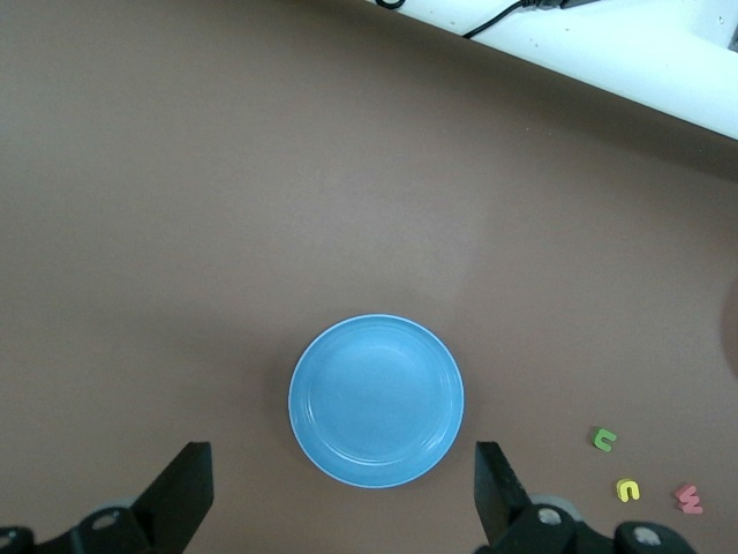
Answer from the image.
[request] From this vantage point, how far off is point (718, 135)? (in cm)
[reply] about 54.9 cm
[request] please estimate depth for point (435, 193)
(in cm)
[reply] about 52.7 cm
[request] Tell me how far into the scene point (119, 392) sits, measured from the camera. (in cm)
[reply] about 50.7 cm
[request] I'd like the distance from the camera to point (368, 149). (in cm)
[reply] about 52.1 cm
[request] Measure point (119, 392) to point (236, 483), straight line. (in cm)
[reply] about 17.0 cm
